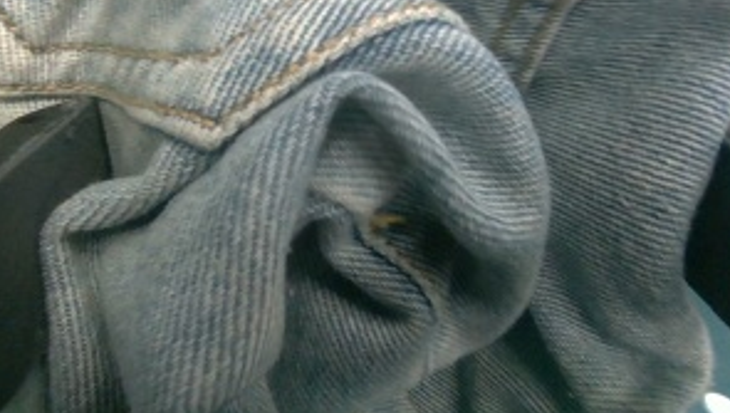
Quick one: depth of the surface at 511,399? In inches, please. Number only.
3.8

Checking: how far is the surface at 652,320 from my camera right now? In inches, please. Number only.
3.2

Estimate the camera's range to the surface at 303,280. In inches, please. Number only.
3.1

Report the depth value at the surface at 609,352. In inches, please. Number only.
3.4

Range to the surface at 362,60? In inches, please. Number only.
2.6

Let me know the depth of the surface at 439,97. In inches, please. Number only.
2.7

